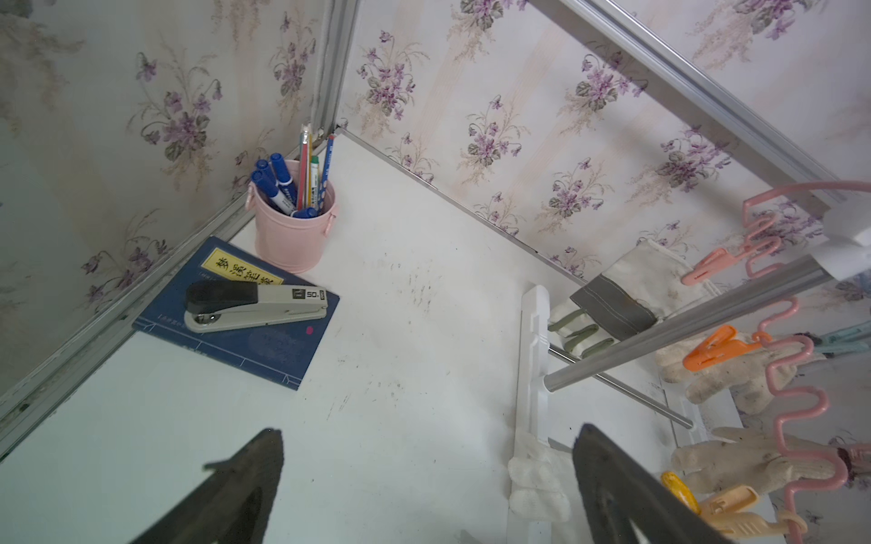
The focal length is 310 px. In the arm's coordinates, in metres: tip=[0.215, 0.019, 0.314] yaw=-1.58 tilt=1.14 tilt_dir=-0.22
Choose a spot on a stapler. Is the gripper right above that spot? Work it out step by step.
Stapler: pixel (225, 304)
Going straight down, the gripper lands at: (310, 486)
Gap right in the image ≈ -0.126 m
Gap up in the image ≈ 0.147 m
Image right, in the arm's axes = (cos(yaw), sin(yaw)) = (cos(-1.58), sin(-1.58)) = (-0.009, -1.000)
Image up, in the arm's axes = (-sin(yaw), cos(yaw)) = (1.000, -0.009)
Move = gap right × image right + gap up × image up = -0.126 × (-0.009, -1.000) + 0.147 × (1.000, -0.009) = (0.148, 0.125) m
Target = tip + move = (0.215, 0.019) + (0.148, 0.125) = (0.363, 0.144) m
Length of the move = √(0.148² + 0.125²) = 0.194 m
Lined up (within 0.02 m)? 0.194 ≥ 0.02, so no
